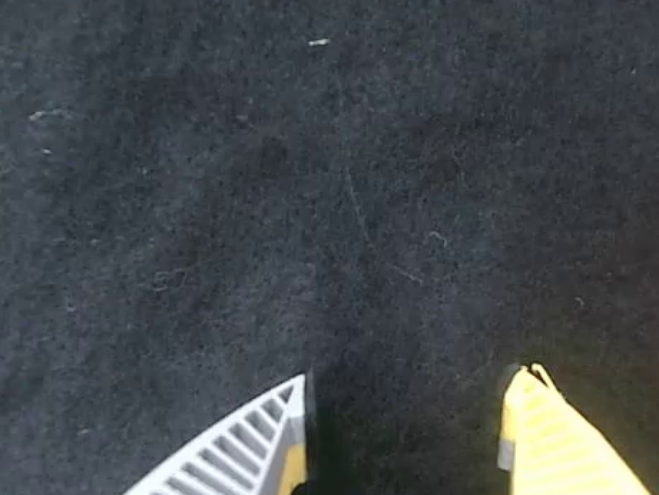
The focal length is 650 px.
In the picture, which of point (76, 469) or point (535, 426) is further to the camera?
point (76, 469)

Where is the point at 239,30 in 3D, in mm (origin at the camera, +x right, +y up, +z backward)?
(-20, 48, -150)

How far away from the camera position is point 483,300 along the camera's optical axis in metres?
0.142

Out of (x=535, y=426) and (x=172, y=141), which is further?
(x=172, y=141)

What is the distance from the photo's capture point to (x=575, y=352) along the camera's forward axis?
14.1 centimetres

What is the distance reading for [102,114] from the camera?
0.477ft

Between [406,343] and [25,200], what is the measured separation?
0.087 metres

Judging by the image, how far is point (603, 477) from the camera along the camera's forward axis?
0.092 m

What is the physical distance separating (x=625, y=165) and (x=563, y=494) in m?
0.086

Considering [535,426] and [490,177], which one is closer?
[535,426]

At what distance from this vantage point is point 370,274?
142mm

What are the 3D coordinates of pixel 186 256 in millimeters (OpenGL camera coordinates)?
(-31, -2, -141)

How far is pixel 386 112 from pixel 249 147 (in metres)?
0.032

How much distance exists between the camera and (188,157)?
14.5 cm

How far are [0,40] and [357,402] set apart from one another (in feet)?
0.363

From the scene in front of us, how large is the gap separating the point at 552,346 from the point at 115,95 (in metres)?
0.110

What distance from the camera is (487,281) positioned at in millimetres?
143

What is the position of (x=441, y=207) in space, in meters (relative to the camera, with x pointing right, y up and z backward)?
(0.025, 0.009, -0.145)

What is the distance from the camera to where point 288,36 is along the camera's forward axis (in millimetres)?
150

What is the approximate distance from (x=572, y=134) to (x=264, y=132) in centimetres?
7.0

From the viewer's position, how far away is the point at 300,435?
0.112 m
